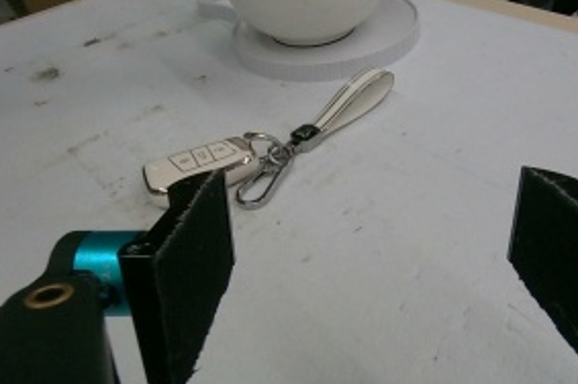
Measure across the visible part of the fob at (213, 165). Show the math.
Actual span ~ 6.4 cm
Opposite edges: (147, 188), (253, 152)
Span in the image = sqrt((253 - 147)**2 + (188 - 152)**2) = 112 px
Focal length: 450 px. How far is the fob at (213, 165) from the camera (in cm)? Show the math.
Depth = focal length * actual span / span in the image = 450 * 6.4 / 112 = 25.7 cm
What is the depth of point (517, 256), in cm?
11.2
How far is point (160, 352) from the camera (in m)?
0.077
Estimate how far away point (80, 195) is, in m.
0.280
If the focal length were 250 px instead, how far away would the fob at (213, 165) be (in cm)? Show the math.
Depth = focal length * actual span / span in the image = 250 * 6.4 / 112 = 14.3 cm
